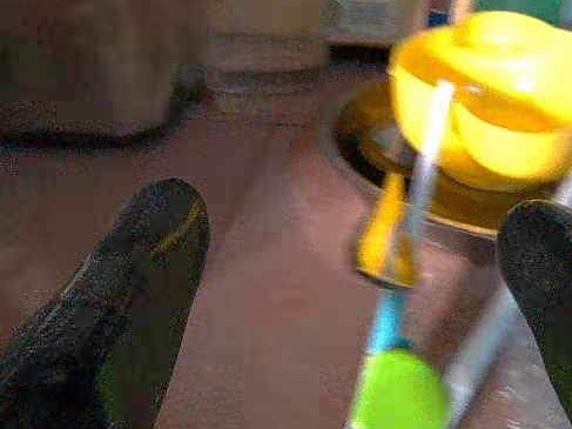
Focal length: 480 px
How far is point (269, 288) from where the picture was taken? Reply in plain English.
=> 19.2 cm from the camera.
Please report the distance between the lens and point (141, 247). Reply in plain English.
=> About 7.5 cm from the camera.
Measure point (141, 247) to the green-tipped utensil @ (401, 401), straight line. Reply in plain English.
=> Approximately 8.8 cm.
